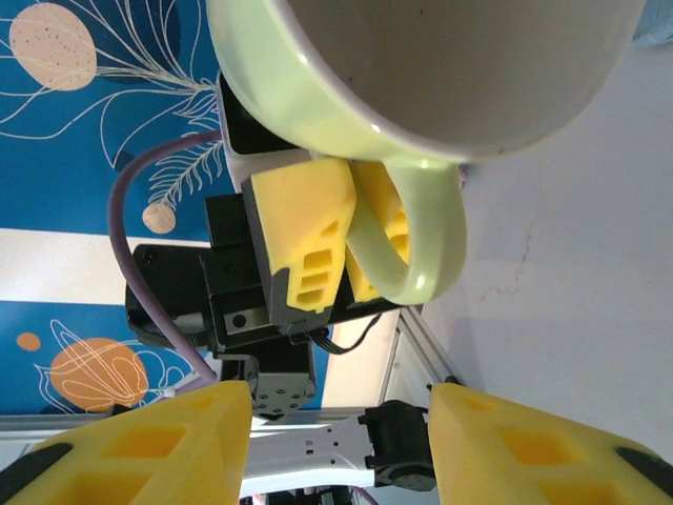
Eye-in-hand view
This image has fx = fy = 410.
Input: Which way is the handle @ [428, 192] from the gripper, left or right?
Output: It's right for the handle @ [428, 192].
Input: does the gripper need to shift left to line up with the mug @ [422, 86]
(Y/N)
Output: N
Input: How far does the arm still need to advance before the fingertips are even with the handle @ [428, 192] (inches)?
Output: Roughly 0.6 in ahead of the tips.
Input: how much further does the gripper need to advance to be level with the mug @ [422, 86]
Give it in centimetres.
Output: 6.6 cm.
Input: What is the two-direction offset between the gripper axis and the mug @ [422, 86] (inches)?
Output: It's 1.0 in right and 2.4 in up.
